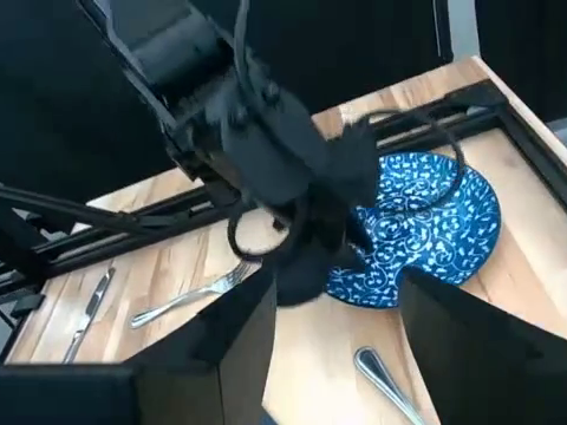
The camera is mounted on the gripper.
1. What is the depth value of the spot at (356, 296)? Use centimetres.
37.0 centimetres
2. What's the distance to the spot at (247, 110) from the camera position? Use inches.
8.6 inches
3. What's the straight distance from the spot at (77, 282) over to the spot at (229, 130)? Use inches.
20.7 inches
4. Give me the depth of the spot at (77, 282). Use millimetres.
619 millimetres
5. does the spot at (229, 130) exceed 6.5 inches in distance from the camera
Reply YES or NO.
YES
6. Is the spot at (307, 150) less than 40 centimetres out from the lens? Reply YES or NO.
YES
